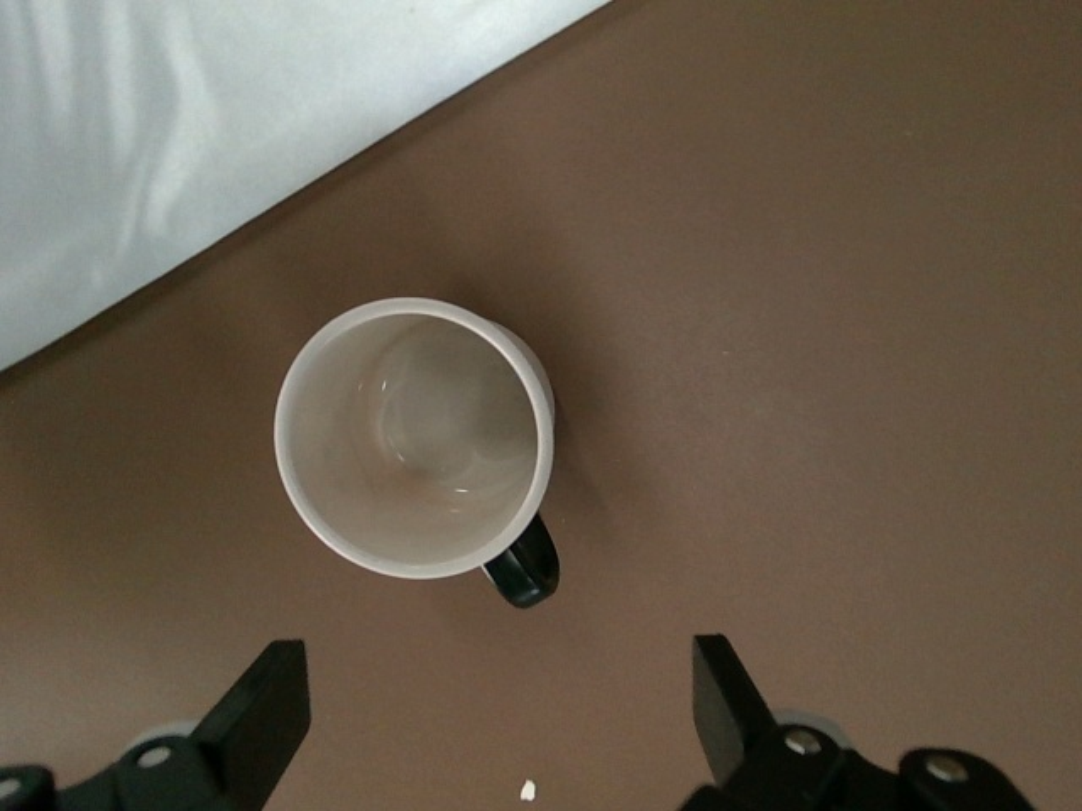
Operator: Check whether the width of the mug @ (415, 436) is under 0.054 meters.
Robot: Nope.
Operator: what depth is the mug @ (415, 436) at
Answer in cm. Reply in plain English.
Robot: From the lens, the mug @ (415, 436) is about 30.3 centimeters away.
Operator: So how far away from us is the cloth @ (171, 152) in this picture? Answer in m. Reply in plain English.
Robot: The cloth @ (171, 152) sits 0.296 meters from the camera.
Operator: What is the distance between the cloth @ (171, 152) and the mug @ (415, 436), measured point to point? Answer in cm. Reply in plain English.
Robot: Going straight from the cloth @ (171, 152) to the mug @ (415, 436) covers 17.0 centimeters.
